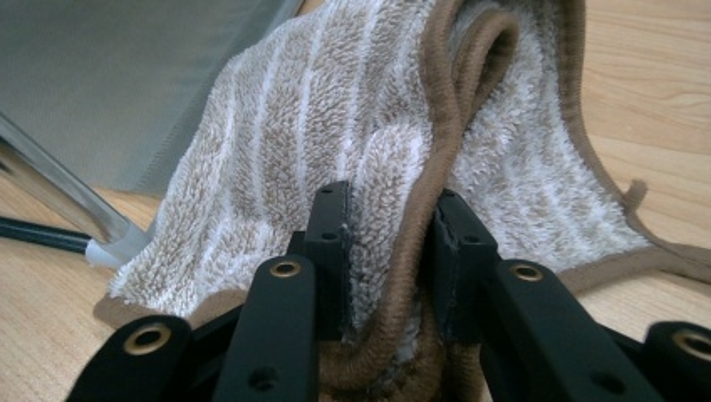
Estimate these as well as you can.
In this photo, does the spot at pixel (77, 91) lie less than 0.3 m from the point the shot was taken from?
yes
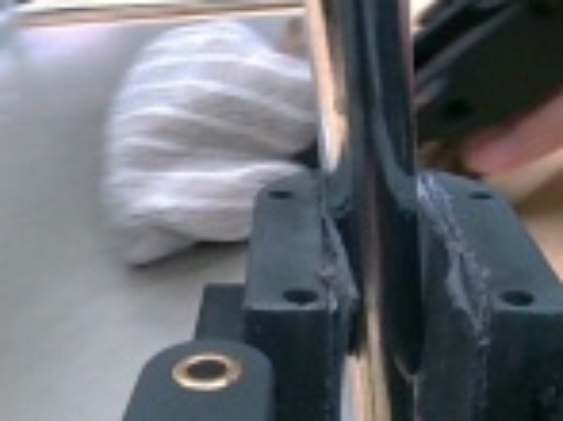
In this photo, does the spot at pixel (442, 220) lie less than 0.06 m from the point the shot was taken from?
no
